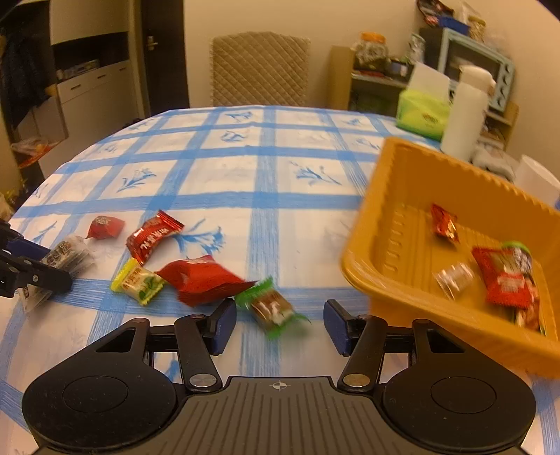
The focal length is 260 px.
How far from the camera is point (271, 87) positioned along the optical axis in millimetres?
1002

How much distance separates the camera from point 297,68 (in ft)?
3.111

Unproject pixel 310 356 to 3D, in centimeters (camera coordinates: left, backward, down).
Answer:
(-1.9, -14.9, 7.0)

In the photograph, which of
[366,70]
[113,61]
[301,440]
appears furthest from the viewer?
[113,61]

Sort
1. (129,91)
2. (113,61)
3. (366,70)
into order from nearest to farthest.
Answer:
(366,70) → (113,61) → (129,91)

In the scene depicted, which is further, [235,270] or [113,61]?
[113,61]

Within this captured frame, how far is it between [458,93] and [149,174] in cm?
52.1

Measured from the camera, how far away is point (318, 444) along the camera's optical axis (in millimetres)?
38

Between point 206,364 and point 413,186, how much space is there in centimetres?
26.6

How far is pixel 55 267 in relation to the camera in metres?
0.156

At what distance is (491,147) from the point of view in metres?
0.520

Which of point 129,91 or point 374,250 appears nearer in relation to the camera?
point 374,250

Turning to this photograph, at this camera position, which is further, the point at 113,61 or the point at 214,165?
the point at 113,61

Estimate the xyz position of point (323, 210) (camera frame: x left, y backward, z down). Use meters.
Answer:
(-0.043, -0.254, -0.031)

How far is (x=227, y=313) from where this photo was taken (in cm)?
11.1

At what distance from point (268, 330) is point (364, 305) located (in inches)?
2.80

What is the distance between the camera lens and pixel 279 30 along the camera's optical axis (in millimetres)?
962

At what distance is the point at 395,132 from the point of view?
0.459 metres

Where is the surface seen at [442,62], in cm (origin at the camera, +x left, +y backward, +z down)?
(-70.0, -76.0, -77.0)

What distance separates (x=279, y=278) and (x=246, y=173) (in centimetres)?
16.0

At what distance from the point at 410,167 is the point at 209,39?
1286mm

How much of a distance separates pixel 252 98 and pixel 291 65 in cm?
22.9

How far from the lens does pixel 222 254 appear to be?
0.208 metres
